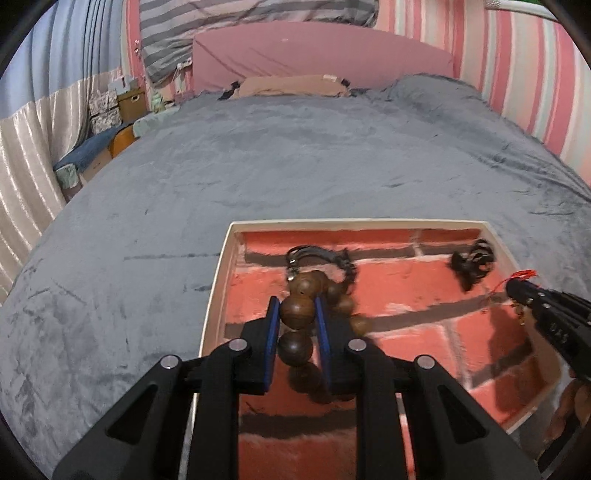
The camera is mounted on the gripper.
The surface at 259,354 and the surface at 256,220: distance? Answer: 22.9 centimetres
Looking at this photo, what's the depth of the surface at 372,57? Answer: 114.0 centimetres
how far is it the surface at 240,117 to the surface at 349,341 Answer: 79.7 centimetres
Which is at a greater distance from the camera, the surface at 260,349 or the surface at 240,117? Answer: the surface at 240,117
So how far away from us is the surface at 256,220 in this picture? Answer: 28.7 centimetres
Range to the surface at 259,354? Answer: 7.2 centimetres
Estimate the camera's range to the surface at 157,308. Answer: 18.8 centimetres
